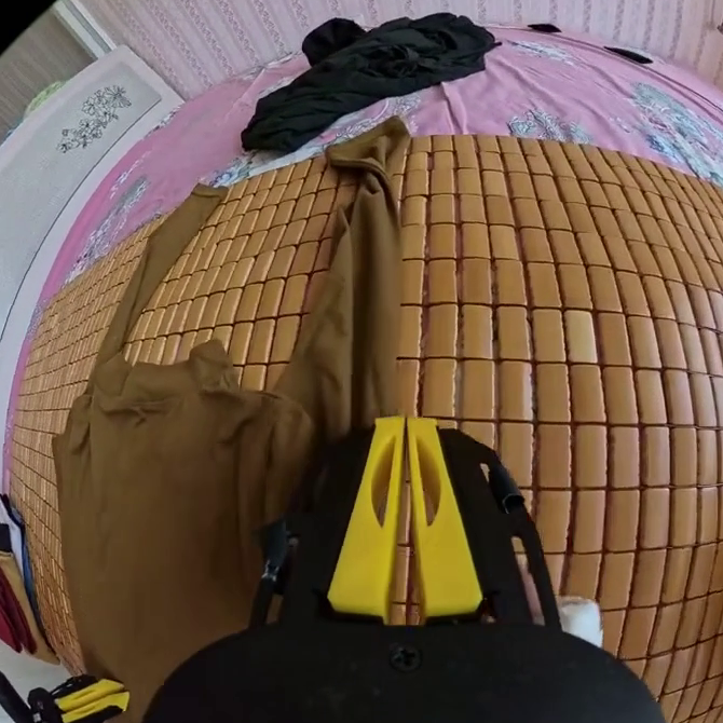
Could you estimate how much farther pixel 645,341 is from the camera than pixel 457,450? A rough figure will do.
Answer:
2in
What's the depth to pixel 368,325? A rough figure will do.
Answer:
7in
I want to know how far pixel 188,322 is from the camera. A rough figure will do.
Answer:
11in
At what distance from the camera does pixel 504,438 appear? A rough figure will do.
Answer:
6in
does pixel 235,659 exceed 3in in distance from the camera
Answer:
no
Tell me how far it is between pixel 645,341 and pixel 368,325. A rough figure will do.
Answer:
7in
